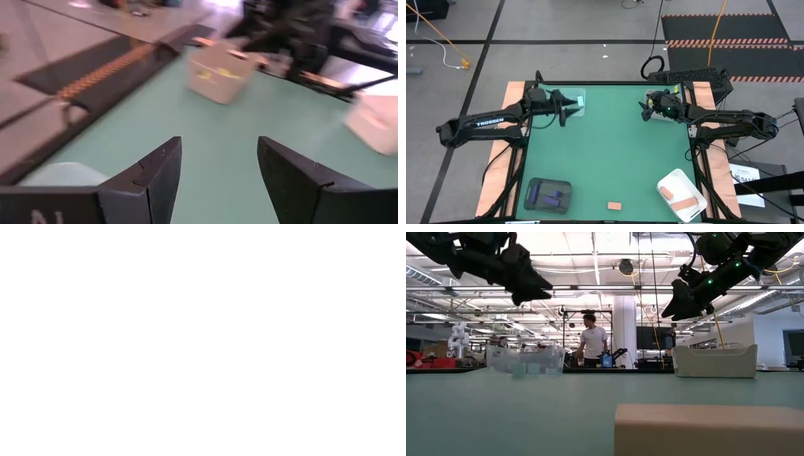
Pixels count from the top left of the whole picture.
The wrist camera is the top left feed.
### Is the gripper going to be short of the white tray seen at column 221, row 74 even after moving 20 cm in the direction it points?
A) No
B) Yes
B

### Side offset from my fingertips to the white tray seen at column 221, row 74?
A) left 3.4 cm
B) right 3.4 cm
B

